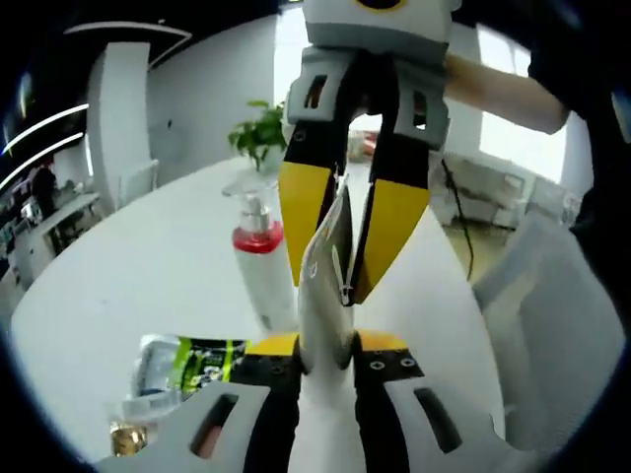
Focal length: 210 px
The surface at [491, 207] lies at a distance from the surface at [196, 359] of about 282.6 cm.
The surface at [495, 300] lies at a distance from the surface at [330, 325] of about 31.3 cm.
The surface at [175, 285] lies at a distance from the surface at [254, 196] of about 25.3 cm.
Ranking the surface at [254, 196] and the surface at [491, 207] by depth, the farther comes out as the surface at [491, 207].
